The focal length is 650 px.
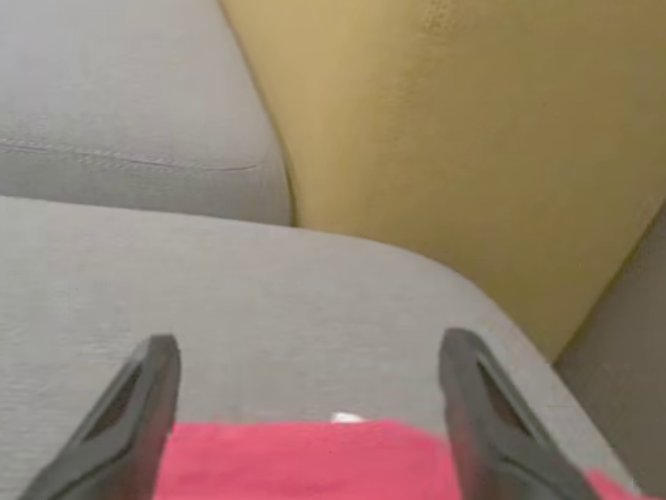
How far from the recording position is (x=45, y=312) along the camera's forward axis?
0.271 metres

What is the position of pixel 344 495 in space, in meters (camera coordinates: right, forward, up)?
(0.003, 0.175, -0.068)

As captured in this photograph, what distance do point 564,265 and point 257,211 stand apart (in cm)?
28.6

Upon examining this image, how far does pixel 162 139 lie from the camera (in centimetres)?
52.6

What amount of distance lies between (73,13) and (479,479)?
67.8 cm

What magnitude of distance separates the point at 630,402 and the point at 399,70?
0.403m

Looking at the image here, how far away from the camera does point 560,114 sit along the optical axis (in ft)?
1.661

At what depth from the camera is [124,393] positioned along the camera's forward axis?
3.66 inches

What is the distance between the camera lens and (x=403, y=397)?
300 millimetres

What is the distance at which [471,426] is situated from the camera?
88 millimetres

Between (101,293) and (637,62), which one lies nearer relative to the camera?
(101,293)

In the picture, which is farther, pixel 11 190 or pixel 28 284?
pixel 11 190

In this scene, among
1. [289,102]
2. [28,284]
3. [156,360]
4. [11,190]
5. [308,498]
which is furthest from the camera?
[289,102]

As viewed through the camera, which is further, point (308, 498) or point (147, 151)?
point (147, 151)

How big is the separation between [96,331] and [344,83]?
338 millimetres

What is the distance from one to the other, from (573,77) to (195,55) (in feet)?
1.202

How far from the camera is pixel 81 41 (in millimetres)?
593

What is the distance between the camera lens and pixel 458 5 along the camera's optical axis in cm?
45.4

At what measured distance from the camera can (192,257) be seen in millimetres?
349

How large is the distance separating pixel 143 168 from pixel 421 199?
223mm

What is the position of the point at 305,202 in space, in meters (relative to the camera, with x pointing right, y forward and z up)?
(-0.025, 0.587, 0.042)

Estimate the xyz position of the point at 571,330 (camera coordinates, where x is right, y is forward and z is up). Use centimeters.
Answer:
(24.3, 66.9, -8.3)

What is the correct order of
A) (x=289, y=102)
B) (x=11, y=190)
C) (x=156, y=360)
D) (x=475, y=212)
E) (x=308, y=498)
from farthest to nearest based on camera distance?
(x=289, y=102) > (x=475, y=212) > (x=11, y=190) > (x=308, y=498) > (x=156, y=360)
